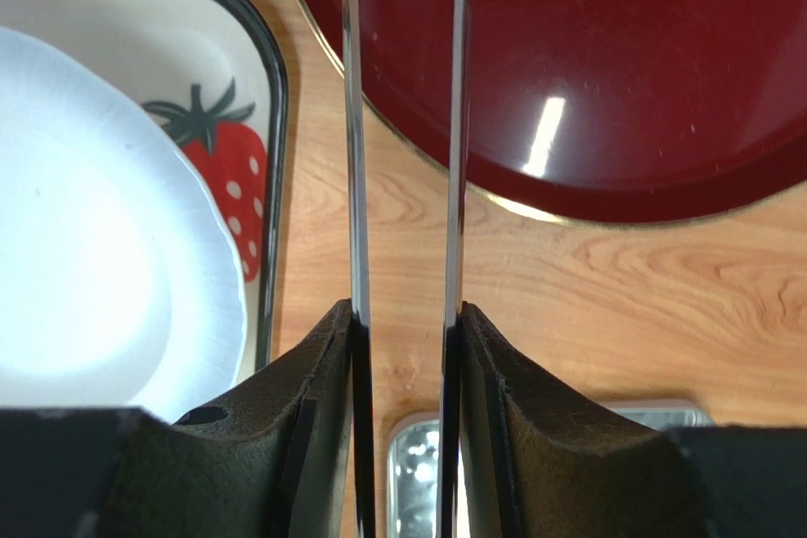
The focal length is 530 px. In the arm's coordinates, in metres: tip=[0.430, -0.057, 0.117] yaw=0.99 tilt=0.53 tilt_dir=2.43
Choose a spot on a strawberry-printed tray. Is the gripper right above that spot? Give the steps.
Strawberry-printed tray: pixel (139, 13)
Spot straight below the gripper: (393, 212)
Gap right in the image ~ -0.097 m
Gap up in the image ~ 0.084 m
Image right, in the arm's axes = (cos(yaw), sin(yaw)) = (cos(0.99), sin(0.99)) = (0.549, 0.836)
Image up, in the arm's axes = (-sin(yaw), cos(yaw)) = (-0.836, 0.549)
Move = gap right * image right + gap up * image up = -0.097 * (0.549, 0.836) + 0.084 * (-0.836, 0.549) = (-0.123, -0.035) m
Goal = tip + move = (0.430, -0.057) + (-0.123, -0.035) = (0.307, -0.092) m
Length of the move = sqrt((-0.123)**2 + (-0.035)**2) = 0.128 m
Lined up (within 0.02 m)? 0.128 >= 0.02, so no
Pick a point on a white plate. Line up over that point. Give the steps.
White plate: pixel (63, 275)
Spot straight below the gripper: (393, 212)
Gap right in the image ~ -0.147 m
Gap up in the image ~ -0.024 m
Image right, in the arm's axes = (cos(yaw), sin(yaw)) = (cos(0.99), sin(0.99)) = (0.549, 0.836)
Image up, in the arm's axes = (-sin(yaw), cos(yaw)) = (-0.836, 0.549)
Move = gap right * image right + gap up * image up = -0.147 * (0.549, 0.836) + (-0.024) * (-0.836, 0.549) = (-0.061, -0.136) m
Goal = tip + move = (0.430, -0.057) + (-0.061, -0.136) = (0.369, -0.193) m
Length of the move = sqrt((-0.061)**2 + (-0.136)**2) = 0.149 m
Lined up before the move (within 0.02 m)? 0.149 >= 0.02, so no
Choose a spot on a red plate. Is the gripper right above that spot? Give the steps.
Red plate: pixel (720, 66)
Spot straight below the gripper: (393, 212)
Gap right in the image ~ 0.141 m
Gap up in the image ~ 0.066 m
Image right, in the arm's axes = (cos(yaw), sin(yaw)) = (cos(0.99), sin(0.99)) = (0.549, 0.836)
Image up, in the arm's axes = (-sin(yaw), cos(yaw)) = (-0.836, 0.549)
Move = gap right * image right + gap up * image up = 0.141 * (0.549, 0.836) + 0.066 * (-0.836, 0.549) = (0.022, 0.154) m
Goal = tip + move = (0.430, -0.057) + (0.022, 0.154) = (0.452, 0.097) m
Length of the move = sqrt(0.022**2 + 0.154**2) = 0.156 m
Lined up (within 0.02 m)? 0.156 >= 0.02, so no
